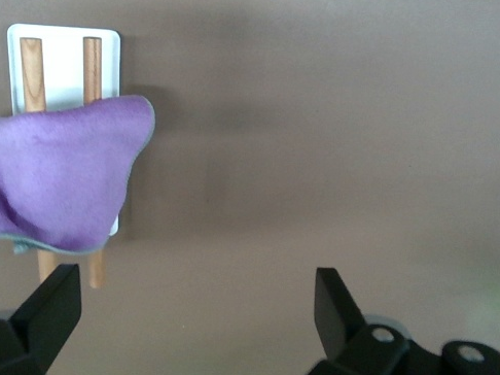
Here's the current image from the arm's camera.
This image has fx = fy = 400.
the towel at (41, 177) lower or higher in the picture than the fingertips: higher
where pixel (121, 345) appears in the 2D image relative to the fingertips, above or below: below
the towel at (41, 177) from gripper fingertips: 8 inches
